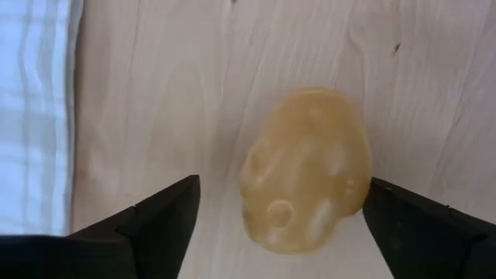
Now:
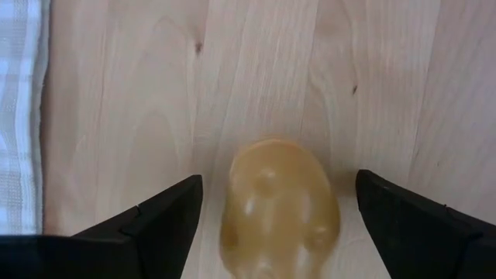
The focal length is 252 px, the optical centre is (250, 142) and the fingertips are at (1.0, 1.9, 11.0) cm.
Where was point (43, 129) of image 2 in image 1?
[78, 74]
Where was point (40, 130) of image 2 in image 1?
[75, 75]
